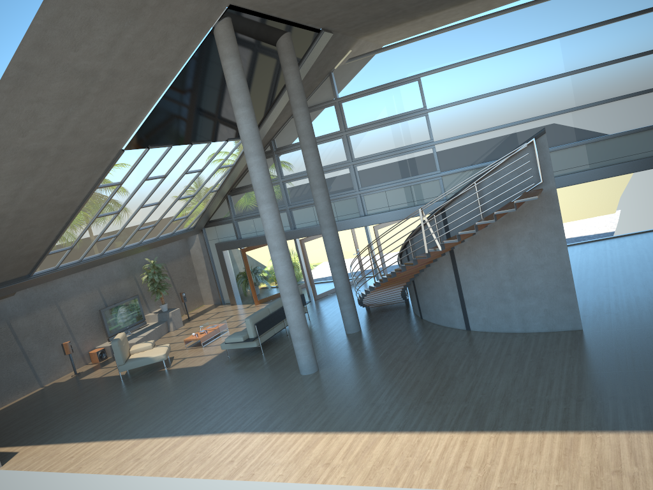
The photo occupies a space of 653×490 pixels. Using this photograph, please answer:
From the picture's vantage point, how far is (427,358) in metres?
10.5

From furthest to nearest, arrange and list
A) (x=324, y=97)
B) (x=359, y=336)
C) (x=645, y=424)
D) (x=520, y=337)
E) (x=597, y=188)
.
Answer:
1. (x=597, y=188)
2. (x=324, y=97)
3. (x=359, y=336)
4. (x=520, y=337)
5. (x=645, y=424)

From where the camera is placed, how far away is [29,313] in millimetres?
15179

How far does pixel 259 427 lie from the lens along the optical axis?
9.28m

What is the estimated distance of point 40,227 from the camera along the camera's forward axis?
1242 centimetres

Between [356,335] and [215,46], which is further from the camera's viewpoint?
[356,335]

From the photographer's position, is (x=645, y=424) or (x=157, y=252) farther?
(x=157, y=252)

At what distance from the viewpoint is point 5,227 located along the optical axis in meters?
11.4

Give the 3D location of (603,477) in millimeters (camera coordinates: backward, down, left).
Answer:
(-5947, 2444, -2914)

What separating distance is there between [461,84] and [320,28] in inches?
164

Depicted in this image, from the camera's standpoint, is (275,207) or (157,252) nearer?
(275,207)

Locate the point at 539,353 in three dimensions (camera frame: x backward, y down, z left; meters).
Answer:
(-9.53, 1.82, -3.59)

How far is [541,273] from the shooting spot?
33.4 feet

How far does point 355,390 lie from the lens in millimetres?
9849

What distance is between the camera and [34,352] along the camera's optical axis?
15.1m

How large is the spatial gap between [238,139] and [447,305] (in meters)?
7.55

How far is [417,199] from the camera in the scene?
16.1m

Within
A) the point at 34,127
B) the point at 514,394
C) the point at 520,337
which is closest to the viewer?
the point at 514,394

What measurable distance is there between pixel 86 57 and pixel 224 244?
11.1 meters

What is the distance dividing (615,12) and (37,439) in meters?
16.2

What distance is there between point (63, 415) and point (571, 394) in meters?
10.3

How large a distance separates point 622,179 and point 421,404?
24303 mm

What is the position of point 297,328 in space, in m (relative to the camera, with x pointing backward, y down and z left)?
(-11.08, 1.64, 0.57)
